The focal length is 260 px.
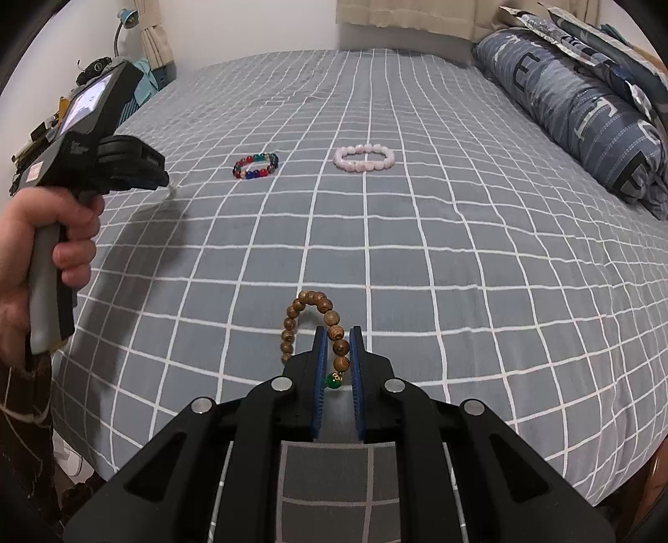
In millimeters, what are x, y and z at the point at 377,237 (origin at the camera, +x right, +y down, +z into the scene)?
(31, -30, 219)

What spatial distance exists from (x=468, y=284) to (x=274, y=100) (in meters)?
0.60

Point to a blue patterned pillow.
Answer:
(585, 105)

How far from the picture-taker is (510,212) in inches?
9.58

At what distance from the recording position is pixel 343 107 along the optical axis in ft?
1.50

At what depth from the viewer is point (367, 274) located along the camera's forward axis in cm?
19.7

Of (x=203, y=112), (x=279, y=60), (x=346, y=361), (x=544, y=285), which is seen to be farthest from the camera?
(x=279, y=60)

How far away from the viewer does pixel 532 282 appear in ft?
0.62

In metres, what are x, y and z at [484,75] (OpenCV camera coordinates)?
(0.591, -0.807, 0.699)

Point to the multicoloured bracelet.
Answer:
(256, 166)

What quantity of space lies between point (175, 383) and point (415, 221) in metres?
0.24

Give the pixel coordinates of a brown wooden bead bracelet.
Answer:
[317, 326]

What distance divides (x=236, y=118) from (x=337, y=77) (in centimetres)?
40.0

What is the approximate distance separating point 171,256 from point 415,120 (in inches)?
18.13

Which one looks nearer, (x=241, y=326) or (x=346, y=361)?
(x=346, y=361)

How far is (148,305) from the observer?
7.18 inches

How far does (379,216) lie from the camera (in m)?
0.23

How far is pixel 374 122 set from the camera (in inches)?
15.64

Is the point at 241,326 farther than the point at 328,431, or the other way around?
the point at 241,326

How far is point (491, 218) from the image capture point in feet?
0.77

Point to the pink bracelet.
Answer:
(364, 158)
